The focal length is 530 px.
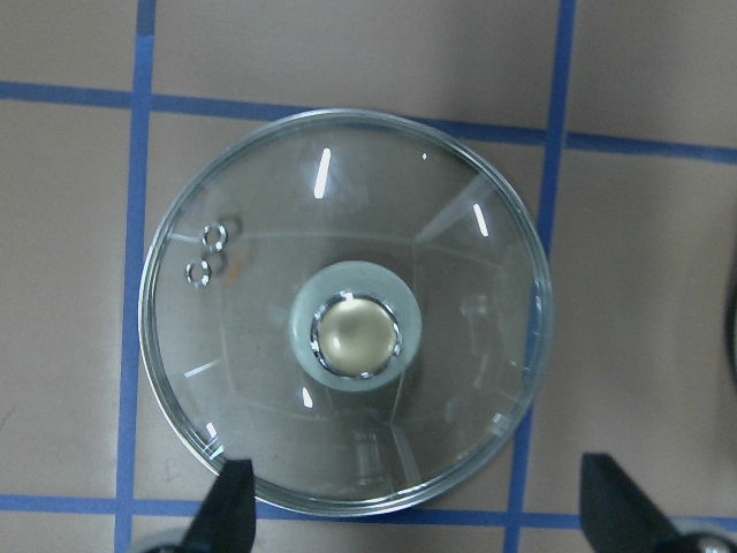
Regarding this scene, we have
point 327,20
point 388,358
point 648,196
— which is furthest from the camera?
point 648,196

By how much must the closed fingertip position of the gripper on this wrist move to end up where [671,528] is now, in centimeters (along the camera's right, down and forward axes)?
(5.1, -0.5, -4.9)

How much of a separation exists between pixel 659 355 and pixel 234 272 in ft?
0.86

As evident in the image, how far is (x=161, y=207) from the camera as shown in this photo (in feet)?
0.98

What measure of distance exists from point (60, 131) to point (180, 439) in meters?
0.18

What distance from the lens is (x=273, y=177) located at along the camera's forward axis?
0.30 meters

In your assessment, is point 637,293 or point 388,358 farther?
point 637,293

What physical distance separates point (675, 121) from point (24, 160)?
37.2 centimetres

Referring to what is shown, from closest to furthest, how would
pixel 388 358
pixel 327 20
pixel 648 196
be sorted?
pixel 388 358
pixel 327 20
pixel 648 196

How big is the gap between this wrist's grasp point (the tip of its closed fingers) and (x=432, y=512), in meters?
0.19

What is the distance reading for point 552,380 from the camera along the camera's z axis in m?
0.33

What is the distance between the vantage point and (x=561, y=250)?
12.51 inches

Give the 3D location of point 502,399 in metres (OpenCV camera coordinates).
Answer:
(0.079, 0.073, 0.324)

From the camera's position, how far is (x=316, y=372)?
0.27m

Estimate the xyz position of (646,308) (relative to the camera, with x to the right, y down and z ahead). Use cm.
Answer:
(16.7, 1.8, 32.5)

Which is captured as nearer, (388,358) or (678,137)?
(388,358)

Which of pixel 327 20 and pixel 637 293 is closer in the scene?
pixel 327 20

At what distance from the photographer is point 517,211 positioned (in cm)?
30.9

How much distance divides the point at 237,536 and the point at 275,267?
191 mm

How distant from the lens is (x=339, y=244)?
30.7cm

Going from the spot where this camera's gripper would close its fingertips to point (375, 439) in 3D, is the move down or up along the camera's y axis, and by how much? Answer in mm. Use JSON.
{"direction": "down", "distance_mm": 39}

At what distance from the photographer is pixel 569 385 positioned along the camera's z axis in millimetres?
326

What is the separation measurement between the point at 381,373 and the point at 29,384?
0.20 meters

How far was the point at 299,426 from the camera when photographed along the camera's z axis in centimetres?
31.7

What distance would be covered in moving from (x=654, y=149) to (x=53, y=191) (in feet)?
1.13

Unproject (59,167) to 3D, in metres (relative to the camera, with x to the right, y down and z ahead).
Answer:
(-0.172, -0.061, 0.293)

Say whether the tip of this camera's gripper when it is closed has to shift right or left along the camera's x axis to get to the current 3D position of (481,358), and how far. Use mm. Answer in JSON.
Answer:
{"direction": "right", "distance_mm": 54}
